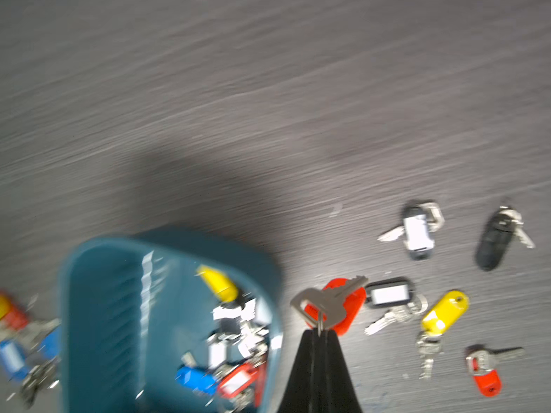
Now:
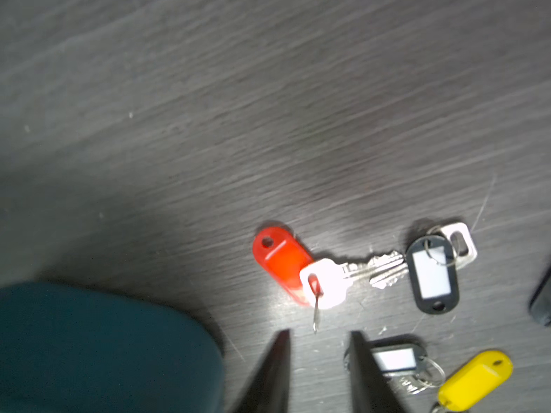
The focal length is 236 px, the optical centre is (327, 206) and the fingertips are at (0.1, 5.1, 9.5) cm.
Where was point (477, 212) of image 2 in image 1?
[442, 197]
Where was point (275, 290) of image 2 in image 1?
[322, 242]
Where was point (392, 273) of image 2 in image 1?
[393, 233]
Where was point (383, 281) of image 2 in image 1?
[388, 238]
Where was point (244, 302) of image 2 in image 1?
[302, 249]
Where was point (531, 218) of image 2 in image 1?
[472, 202]
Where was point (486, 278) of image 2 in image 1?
[449, 239]
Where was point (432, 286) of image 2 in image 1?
[417, 240]
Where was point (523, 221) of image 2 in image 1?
[468, 204]
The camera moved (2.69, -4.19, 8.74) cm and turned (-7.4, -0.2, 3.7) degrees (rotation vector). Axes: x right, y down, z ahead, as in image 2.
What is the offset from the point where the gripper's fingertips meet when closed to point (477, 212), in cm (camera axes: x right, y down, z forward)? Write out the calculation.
In image 1: (442, 197)
Lens distortion: small
Corrected for the turn = (442, 197) rotated by (7.4, 0.2, -3.7) degrees = (443, 159)
Disparity in y = 159 - 212 = -53 px
Pixels from centre = 159 - 206 = -47 px
Depth = (focal length * move down - pixels from centre * move ahead) / disparity = (236 * (-4.19) - (-47) * 8.74) / (-53) = (-988.84 - (-410.78)) / (-53) = -578.06 / (-53) = 10.9 cm
Right of the camera = (x - centre x) * depth / focal length = (477 - 327) * 10.9 / 236 = 6.9 cm
Down from the camera = (y - centre y) * depth / focal length = (212 - 206) * 10.9 / 236 = 0.3 cm
Offset = (right, down, depth) - fingertips = (6.9, 0.3, 10.9) - (0.1, 5.1, 9.5) = (6.8, -4.8, 1.4) cm
Is that point where the fingertips would close? no
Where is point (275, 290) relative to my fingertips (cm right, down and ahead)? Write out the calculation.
In image 1: (322, 242)
Lens distortion: small
Corrected for the turn = (322, 242) rotated by (7.4, 0.2, -3.7) degrees = (324, 211)
Disparity in y = 211 - 290 = -79 px
Pixels from centre = 211 - 206 = 5 px
Depth = (focal length * move down - pixels from centre * move ahead) / disparity = (236 * (-4.19) - 5 * 8.74) / (-79) = (-988.84 - 43.7) / (-79) = -1032.54 / (-79) = 13.1 cm
Right of the camera: about -2.9 cm
Down from the camera: about 4.3 cm
Offset = (right, down, depth) - fingertips = (-2.9, 4.3, 13.1) - (0.1, 5.1, 9.5) = (-3.0, -0.8, 3.6) cm
Is that point where the fingertips would close? no
